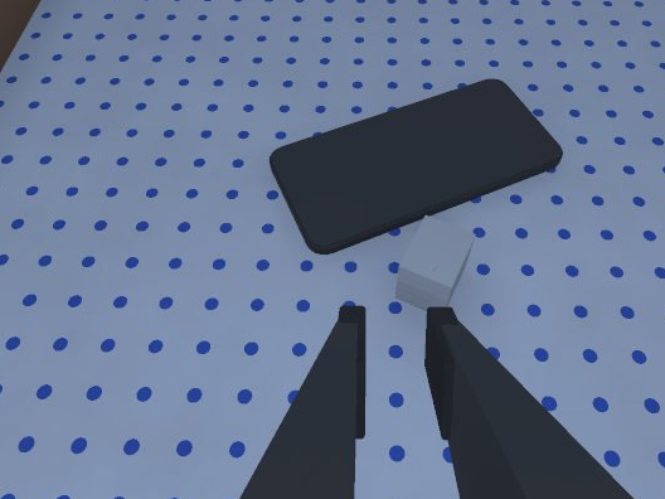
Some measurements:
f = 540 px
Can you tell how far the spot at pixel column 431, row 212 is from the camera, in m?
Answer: 0.292 m or so.
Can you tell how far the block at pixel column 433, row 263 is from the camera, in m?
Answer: 0.244 m or so.
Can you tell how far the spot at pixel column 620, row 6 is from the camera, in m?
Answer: 0.388 m or so.
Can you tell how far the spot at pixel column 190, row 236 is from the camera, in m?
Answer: 0.297 m or so.
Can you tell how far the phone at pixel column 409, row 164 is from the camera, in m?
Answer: 0.306 m or so.
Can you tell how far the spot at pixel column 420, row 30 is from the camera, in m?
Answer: 0.382 m or so.
